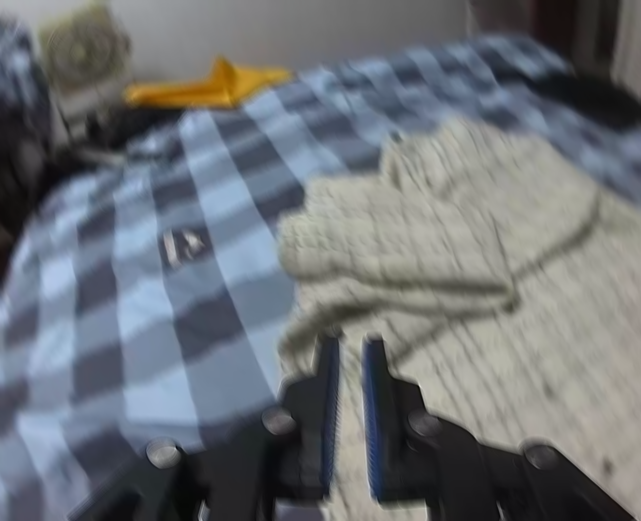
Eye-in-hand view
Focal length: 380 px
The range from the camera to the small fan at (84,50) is 1.301 m.
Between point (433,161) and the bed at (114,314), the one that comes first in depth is the bed at (114,314).
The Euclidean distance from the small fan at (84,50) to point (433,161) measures 1.698 m.
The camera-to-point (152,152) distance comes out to 0.745 m.
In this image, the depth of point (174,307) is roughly 0.450 m.
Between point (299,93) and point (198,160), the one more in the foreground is point (198,160).
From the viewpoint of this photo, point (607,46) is 2.287 m away.
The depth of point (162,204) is 0.612 m.
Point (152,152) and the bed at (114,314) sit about 0.427 m from each other.
